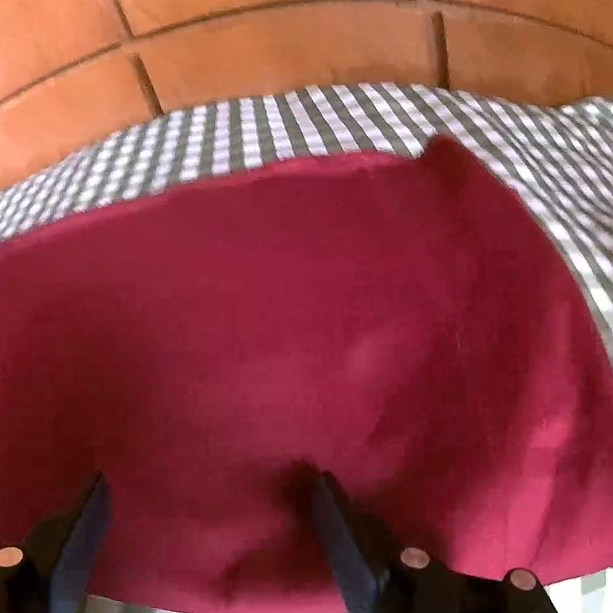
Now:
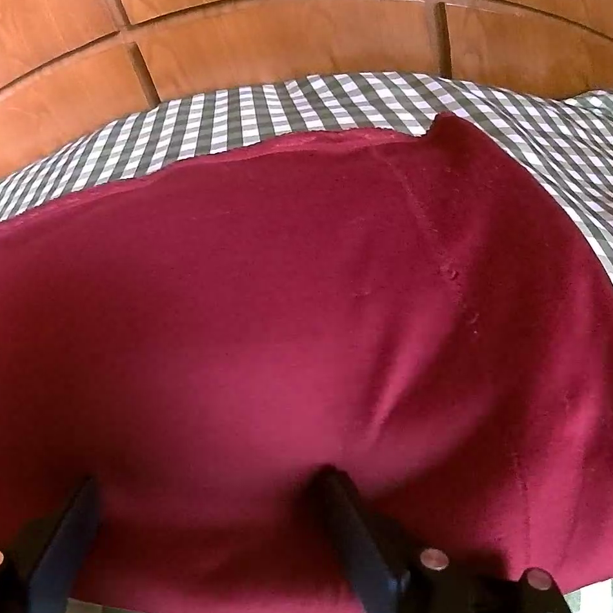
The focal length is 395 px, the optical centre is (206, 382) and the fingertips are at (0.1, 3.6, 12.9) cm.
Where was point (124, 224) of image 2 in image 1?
[129, 244]
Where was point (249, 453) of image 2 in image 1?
[248, 459]
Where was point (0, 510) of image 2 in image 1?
[16, 511]
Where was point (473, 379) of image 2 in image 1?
[457, 392]
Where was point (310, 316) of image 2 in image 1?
[306, 334]
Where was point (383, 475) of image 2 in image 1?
[371, 481]
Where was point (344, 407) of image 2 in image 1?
[335, 417]
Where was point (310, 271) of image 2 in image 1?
[306, 292]
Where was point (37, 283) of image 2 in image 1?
[51, 300]
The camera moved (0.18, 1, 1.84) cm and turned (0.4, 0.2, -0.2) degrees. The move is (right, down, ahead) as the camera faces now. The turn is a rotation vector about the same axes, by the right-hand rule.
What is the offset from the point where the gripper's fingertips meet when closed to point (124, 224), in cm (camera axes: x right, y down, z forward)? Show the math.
Match in image 1: (129, 244)
Lens distortion: too large to triangulate
Depth ≈ 19.7 cm
Right of the camera ≈ -4.4 cm
Down from the camera ≈ -8.5 cm
From the fingertips = (right, down, depth) − fingertips = (-4.4, -8.5, 19.7) − (0.1, 3.6, 12.9) = (-4.5, -12.1, 6.8) cm
If I closed now, would that point be between the fingertips? no
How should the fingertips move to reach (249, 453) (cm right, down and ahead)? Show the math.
Match in image 1: (248, 459)
Lens distortion: too large to triangulate
Depth ≈ 12.5 cm
Right of the camera = (x − centre x) × depth / focal length = (249 − 206) × 12.5 / 395 = 1.4 cm
Down from the camera = (y − centre y) × depth / focal length = (453 − 382) × 12.5 / 395 = 2.2 cm
From the fingertips = (right, down, depth) − fingertips = (1.4, 2.2, 12.5) − (0.1, 3.6, 12.9) = (1.3, -1.4, -0.4) cm
If I closed now, would that point be between the fingertips? maybe
